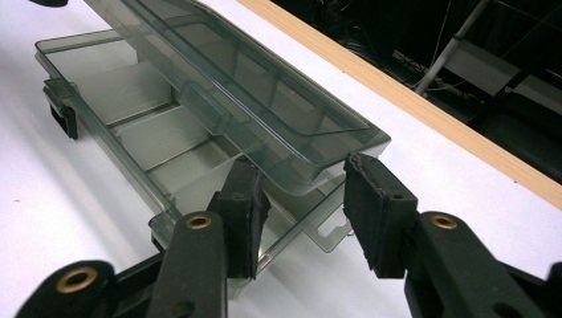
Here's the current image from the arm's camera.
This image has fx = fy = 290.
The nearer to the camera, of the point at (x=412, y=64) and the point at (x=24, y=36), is the point at (x=24, y=36).
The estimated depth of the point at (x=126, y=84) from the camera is one hundred eighty-nine millimetres.
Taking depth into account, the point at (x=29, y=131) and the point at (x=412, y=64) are two thousand sixteen millimetres apart.
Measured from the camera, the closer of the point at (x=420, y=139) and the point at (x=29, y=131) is the point at (x=29, y=131).
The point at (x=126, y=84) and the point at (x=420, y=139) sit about two hundred fifty-seven millimetres from each other.
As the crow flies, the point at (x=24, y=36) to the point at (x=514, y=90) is one thousand six hundred thirty-seven millimetres.
